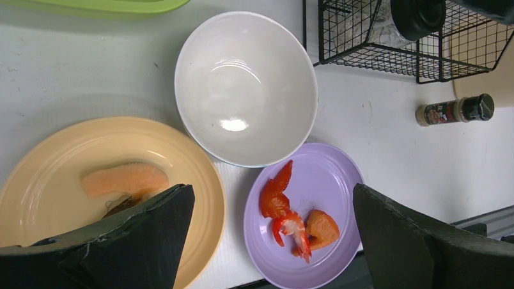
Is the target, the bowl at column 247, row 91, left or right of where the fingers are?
left
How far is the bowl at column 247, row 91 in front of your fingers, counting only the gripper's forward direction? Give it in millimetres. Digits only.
200
